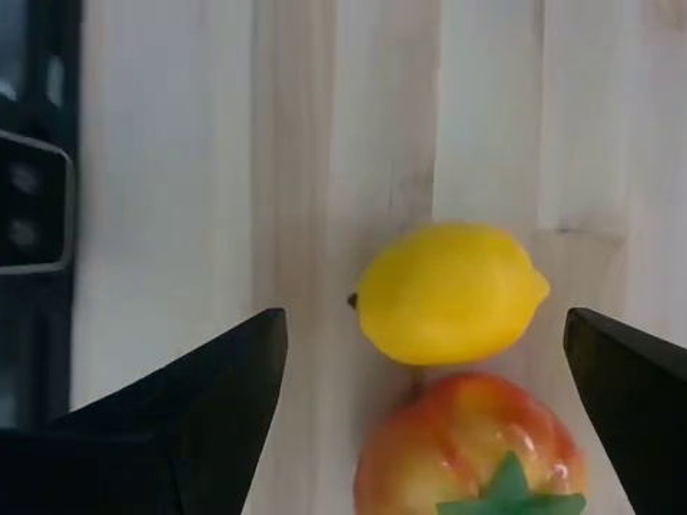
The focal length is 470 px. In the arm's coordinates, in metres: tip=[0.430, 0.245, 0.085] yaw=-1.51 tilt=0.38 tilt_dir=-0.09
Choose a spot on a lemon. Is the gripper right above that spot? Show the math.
Lemon: pixel (448, 293)
Spot straight below the gripper: (419, 313)
Gap right in the picture ≈ 0.009 m
Gap up in the picture ≈ 0.006 m
Picture right, in the arm's axes = (cos(yaw), sin(yaw)) = (cos(-1.51), sin(-1.51)) = (0.061, -0.998)
Picture up, in the arm's axes = (-sin(yaw), cos(yaw)) = (0.998, 0.061)
Move = gap right × picture right + gap up × picture up = 0.009 × (0.061, -0.998) + 0.006 × (0.998, 0.061) = (0.007, -0.009) m
Goal = tip + move = (0.430, 0.245) + (0.007, -0.009) = (0.437, 0.236) m
Distance to move = √(0.007² + (-0.009)²) = 0.011 m
Lined up (within 0.02 m)? 0.011 < 0.02, so yes
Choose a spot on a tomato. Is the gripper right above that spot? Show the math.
Tomato: pixel (473, 445)
Spot straight below the gripper: (419, 313)
Gap right in the picture ≈ 0.016 m
Gap up in the picture ≈ -0.040 m
Picture right, in the arm's axes = (cos(yaw), sin(yaw)) = (cos(-1.51), sin(-1.51)) = (0.061, -0.998)
Picture up, in the arm's axes = (-sin(yaw), cos(yaw)) = (0.998, 0.061)
Move = gap right × picture right + gap up × picture up = 0.016 × (0.061, -0.998) + (-0.040) × (0.998, 0.061) = (-0.039, -0.018) m
Goal = tip + move = (0.430, 0.245) + (-0.039, -0.018) = (0.391, 0.227) m
Distance to move = √((-0.039)² + (-0.018)²) = 0.043 m
Lined up (within 0.02 m)? 0.043 ≥ 0.02, so no
